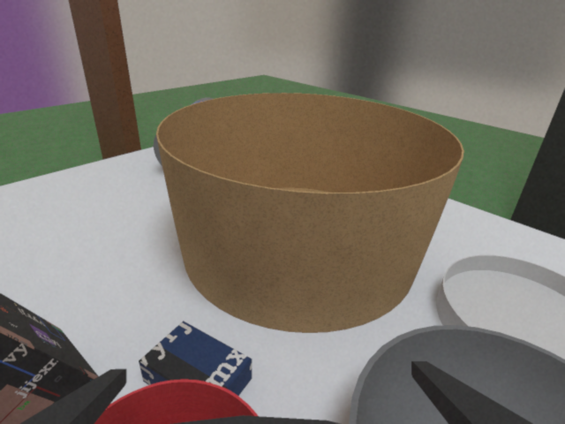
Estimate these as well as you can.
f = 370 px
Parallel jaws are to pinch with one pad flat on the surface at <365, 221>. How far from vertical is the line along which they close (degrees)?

87°

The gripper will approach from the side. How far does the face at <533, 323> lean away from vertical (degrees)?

90°

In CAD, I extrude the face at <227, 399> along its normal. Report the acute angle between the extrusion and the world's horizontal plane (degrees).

0°

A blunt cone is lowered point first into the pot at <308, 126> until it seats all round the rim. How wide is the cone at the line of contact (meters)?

0.223 metres

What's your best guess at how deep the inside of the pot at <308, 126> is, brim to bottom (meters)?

0.105 metres

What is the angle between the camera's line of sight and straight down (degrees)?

60°

